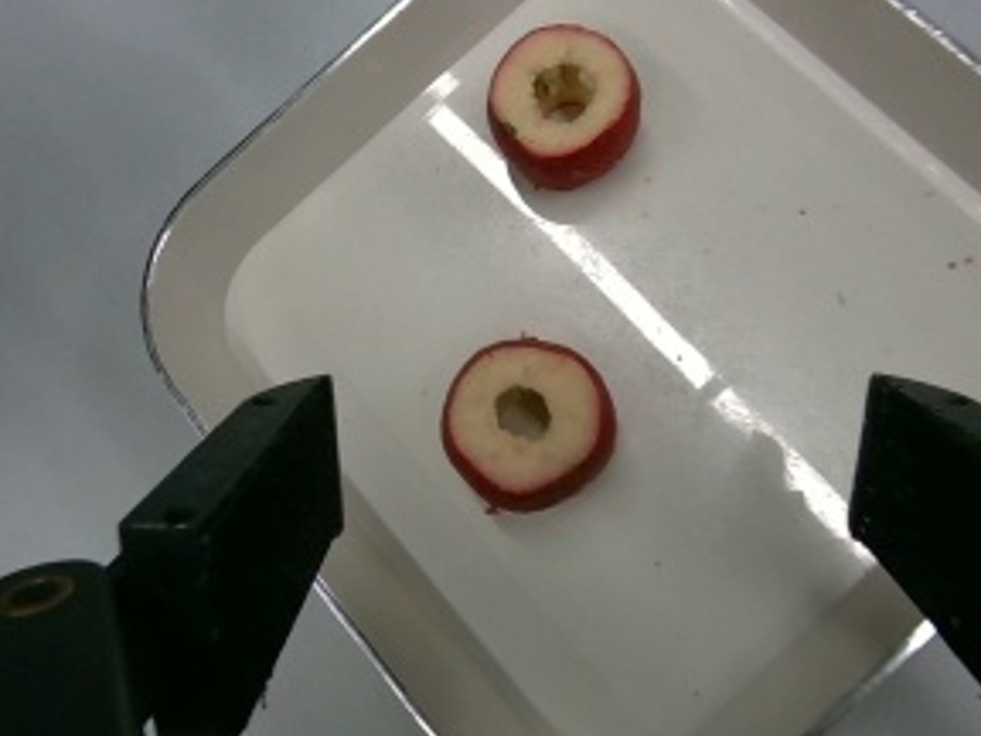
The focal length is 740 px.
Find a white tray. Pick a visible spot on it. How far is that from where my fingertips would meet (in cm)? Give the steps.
Where the fingertips would meet: pixel (588, 424), depth ~ 11.2 cm
White tray: pixel (853, 223), depth ~ 14.4 cm
Ahead = object depth - fingertip depth = 14.4 - 11.2 = 3.2 cm
Right of the fingertips ~ 5.5 cm
Down from the fingertips ~ -3.7 cm
Total distance = sqrt(ahead**2 + right**2 + down**2) = sqrt(3.2**2 + 5.5**2 + (-3.7)**2) = 7.4 cm
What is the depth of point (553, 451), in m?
0.125
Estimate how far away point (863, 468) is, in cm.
9.5
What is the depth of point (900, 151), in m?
0.145
